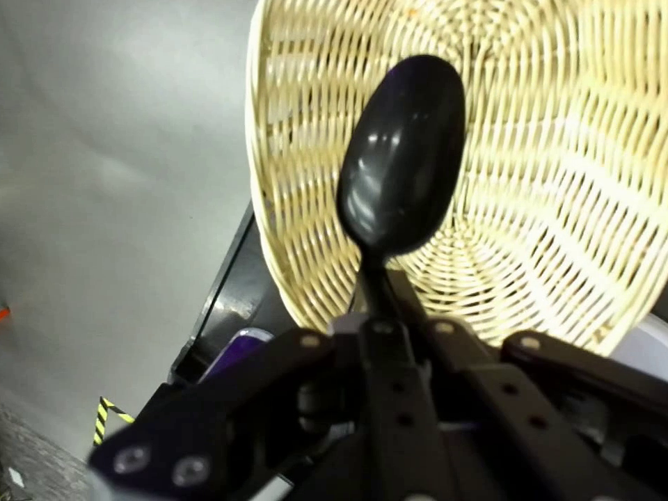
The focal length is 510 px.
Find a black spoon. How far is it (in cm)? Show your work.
Location: (399, 172)
Endpoints: (362, 290), (436, 57)
Size in pixels = √((436 - 362)² + (290 - 57)²) = 244 px
Real size ≈ 7.2 cm
Distance = focal length · real size / size in pixels = 510 · 7.2 / 244 = 15.0 cm
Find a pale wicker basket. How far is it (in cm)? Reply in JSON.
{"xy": [600, 77], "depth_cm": 19.5}
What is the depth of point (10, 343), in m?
2.422
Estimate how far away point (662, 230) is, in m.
0.179
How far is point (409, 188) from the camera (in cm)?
14.4
